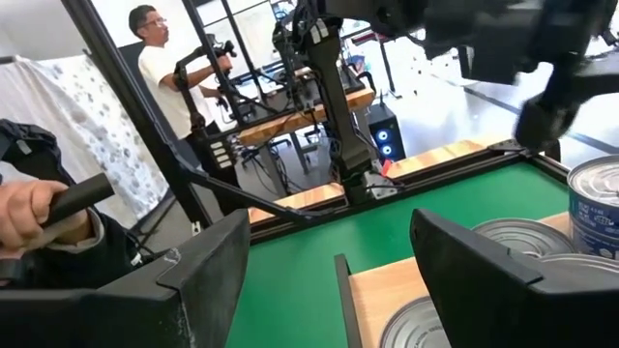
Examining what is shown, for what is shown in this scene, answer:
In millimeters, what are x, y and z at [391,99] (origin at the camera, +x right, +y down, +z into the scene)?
(1040, -934, 3948)

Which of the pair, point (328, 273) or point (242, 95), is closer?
point (328, 273)

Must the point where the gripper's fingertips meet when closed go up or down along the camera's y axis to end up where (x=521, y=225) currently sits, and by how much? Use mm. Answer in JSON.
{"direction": "down", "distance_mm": 30}

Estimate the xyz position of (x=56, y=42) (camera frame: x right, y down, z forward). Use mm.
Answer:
(-2430, -1273, 3018)

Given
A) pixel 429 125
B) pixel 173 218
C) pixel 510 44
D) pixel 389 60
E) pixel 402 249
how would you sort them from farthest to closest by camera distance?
1. pixel 389 60
2. pixel 173 218
3. pixel 429 125
4. pixel 402 249
5. pixel 510 44

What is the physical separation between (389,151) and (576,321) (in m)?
2.45

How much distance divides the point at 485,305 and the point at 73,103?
370.4 cm

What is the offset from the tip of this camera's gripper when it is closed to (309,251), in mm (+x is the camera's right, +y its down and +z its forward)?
(-7, 145, 553)

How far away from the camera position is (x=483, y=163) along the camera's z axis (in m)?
0.70

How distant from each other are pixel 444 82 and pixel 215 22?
2.95 m

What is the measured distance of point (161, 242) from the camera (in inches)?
114.42

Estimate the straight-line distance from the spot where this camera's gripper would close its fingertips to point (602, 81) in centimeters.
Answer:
22.7

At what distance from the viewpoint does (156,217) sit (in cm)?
347.2

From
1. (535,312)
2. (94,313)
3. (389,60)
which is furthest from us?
(389,60)

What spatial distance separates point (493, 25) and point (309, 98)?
1692 mm

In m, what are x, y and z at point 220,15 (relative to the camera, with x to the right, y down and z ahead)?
(-0.654, -1.174, 2.334)

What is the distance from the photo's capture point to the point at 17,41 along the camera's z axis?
9.421 feet

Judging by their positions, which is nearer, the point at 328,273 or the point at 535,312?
the point at 535,312

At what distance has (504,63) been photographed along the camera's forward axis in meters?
0.21

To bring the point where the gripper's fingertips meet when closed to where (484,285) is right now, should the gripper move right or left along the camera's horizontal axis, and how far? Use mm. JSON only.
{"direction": "right", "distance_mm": 30}

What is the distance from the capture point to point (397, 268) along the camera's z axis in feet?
1.13

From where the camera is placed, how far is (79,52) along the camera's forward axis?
315.5 centimetres

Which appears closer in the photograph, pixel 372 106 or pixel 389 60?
pixel 372 106

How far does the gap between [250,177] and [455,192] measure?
182.9cm

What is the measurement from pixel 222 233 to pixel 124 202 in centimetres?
368.5

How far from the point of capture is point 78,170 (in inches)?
110.18

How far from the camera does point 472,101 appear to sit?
3124mm
